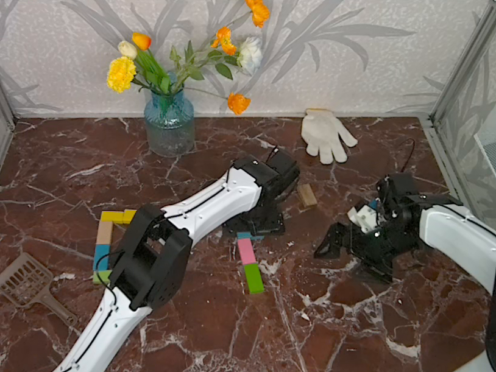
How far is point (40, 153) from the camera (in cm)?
116.3
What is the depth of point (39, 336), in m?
0.86
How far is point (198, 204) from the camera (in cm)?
66.3
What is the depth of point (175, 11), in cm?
103.4
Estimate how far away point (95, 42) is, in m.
1.09
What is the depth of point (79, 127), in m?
1.22
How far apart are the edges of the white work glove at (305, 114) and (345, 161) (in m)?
0.17
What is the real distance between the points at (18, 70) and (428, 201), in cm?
99.1
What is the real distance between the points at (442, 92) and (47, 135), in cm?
106.7
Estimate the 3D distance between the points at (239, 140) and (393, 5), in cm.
48.5
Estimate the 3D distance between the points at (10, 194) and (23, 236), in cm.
12.8
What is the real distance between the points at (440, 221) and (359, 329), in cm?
35.1
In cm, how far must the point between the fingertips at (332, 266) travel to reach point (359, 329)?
12.8
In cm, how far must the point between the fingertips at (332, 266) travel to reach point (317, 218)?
16.0
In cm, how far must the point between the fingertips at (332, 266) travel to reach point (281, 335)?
16.7
